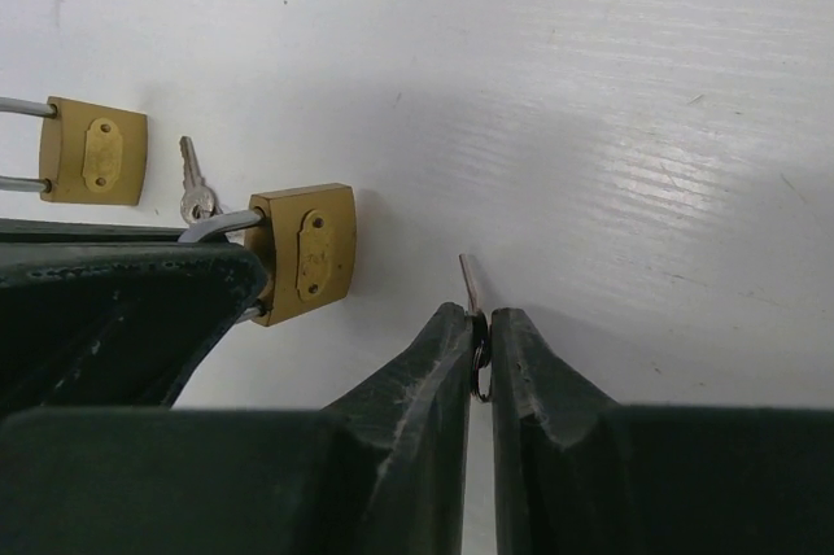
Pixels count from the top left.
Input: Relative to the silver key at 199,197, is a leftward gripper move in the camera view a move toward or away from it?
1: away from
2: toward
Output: 2
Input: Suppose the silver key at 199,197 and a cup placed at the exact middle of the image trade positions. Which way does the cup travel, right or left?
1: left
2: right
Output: 1
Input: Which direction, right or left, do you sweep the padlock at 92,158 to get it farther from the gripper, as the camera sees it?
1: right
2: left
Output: 2
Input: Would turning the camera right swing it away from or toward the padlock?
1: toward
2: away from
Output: 2
